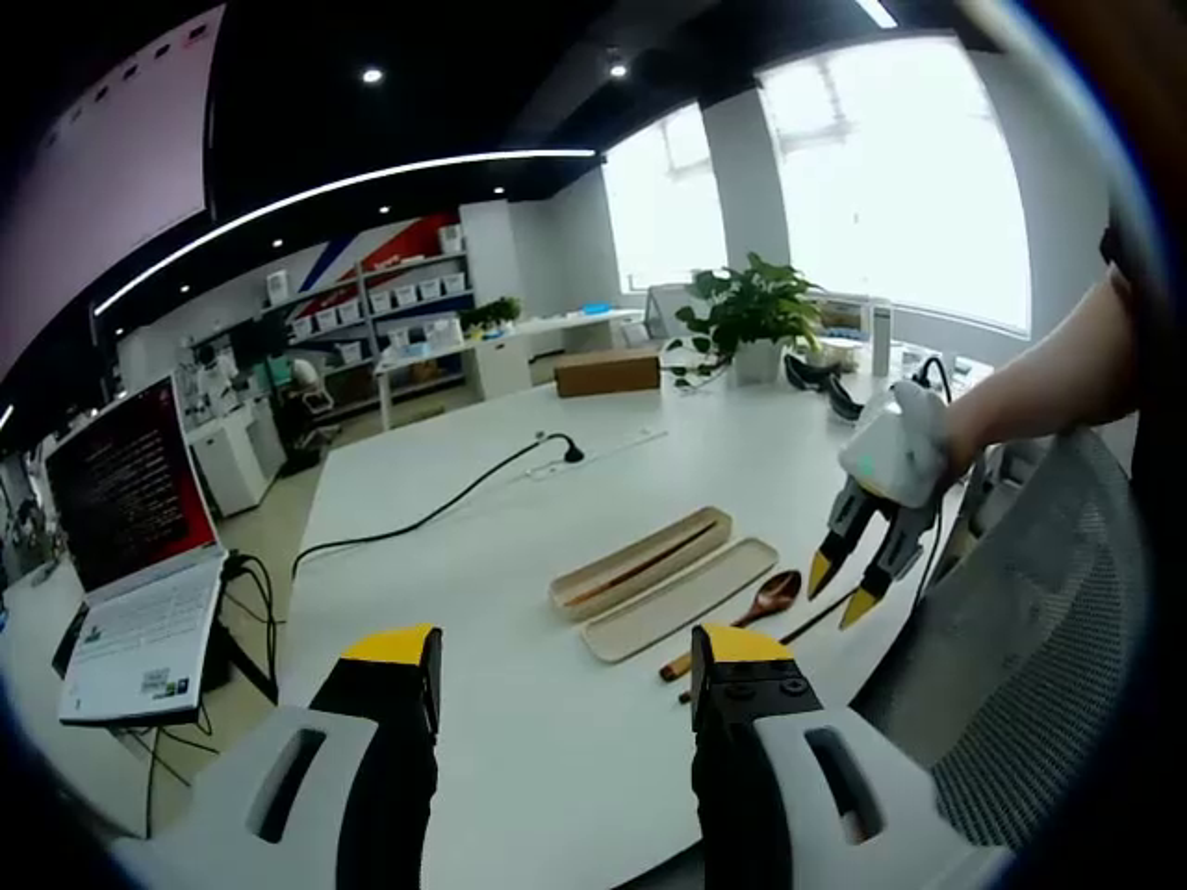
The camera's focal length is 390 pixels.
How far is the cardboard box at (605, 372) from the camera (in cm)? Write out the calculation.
True size ≈ 29.7 cm
Opposite edges: (555, 377), (658, 367)
Apparent size = √((658 - 555)² + (377 - 367)²) = 103 px
Depth = focal length × true size / apparent size = 390 × 29.7 / 103 = 112.5 cm
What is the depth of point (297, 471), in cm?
330.7
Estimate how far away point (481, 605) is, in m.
0.416
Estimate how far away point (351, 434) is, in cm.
405.8
